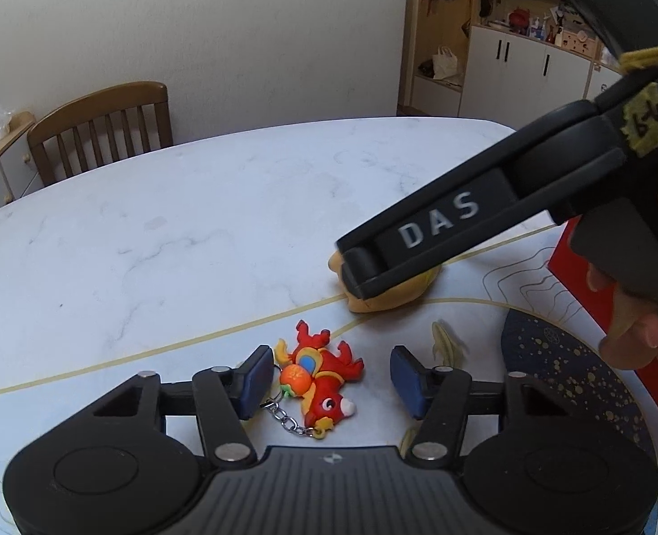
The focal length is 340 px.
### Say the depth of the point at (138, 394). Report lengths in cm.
around 8.0 centimeters

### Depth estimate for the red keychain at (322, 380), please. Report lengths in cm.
around 14.1 centimeters

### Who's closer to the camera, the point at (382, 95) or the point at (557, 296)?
the point at (557, 296)

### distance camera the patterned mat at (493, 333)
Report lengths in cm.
around 17.6 centimeters

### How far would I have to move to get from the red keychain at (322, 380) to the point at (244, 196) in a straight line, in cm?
around 18.6 centimeters

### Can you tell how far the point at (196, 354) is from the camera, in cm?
around 16.2 centimeters

